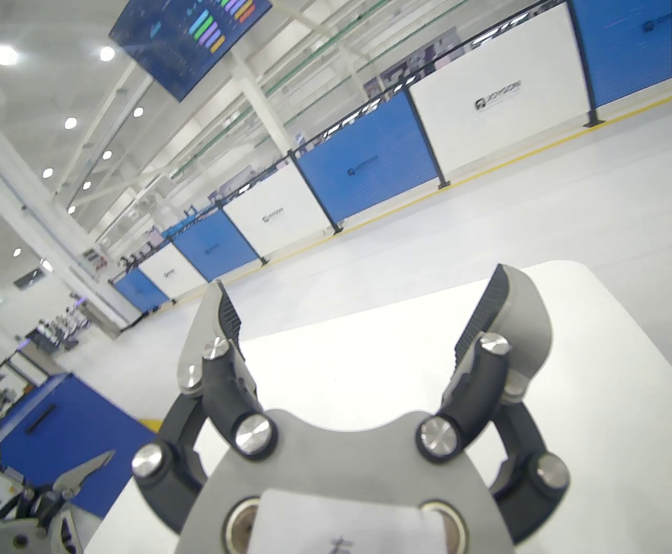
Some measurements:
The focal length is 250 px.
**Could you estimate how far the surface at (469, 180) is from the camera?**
Somewhere near 2804 mm.

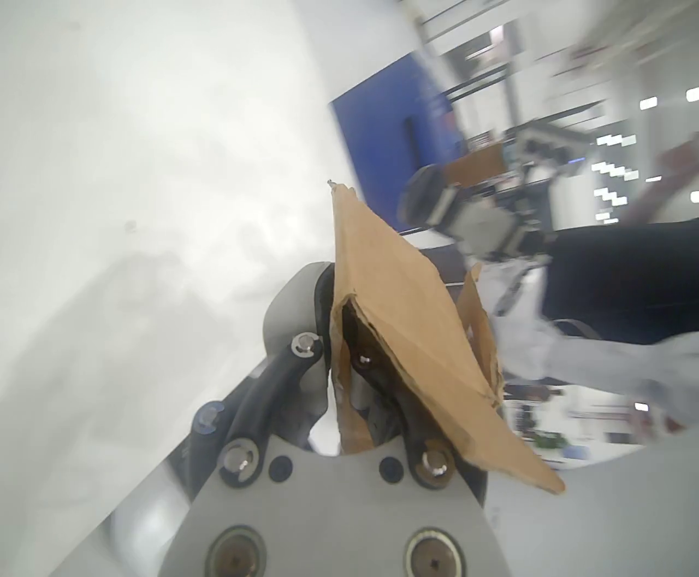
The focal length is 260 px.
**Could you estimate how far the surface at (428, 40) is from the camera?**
Somewhere near 5511 mm.

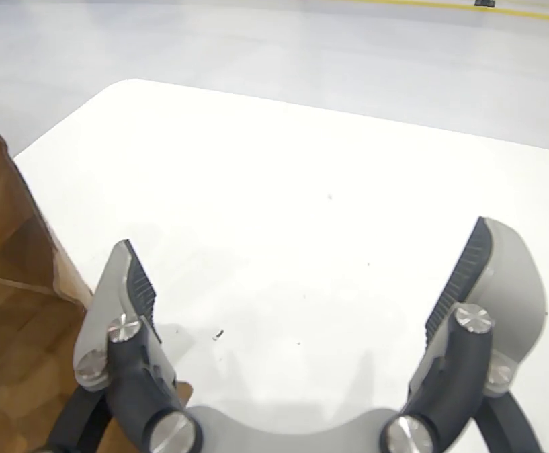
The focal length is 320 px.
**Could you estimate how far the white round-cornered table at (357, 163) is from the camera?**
Somewhere near 444 mm.

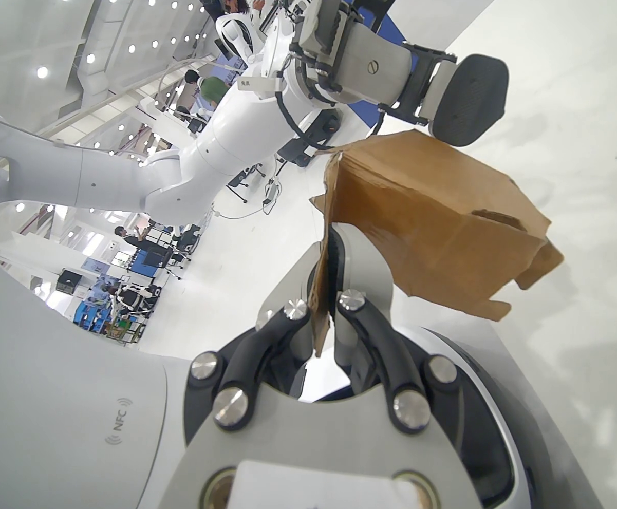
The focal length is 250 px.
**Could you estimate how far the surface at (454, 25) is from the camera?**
Somewhere near 1640 mm.

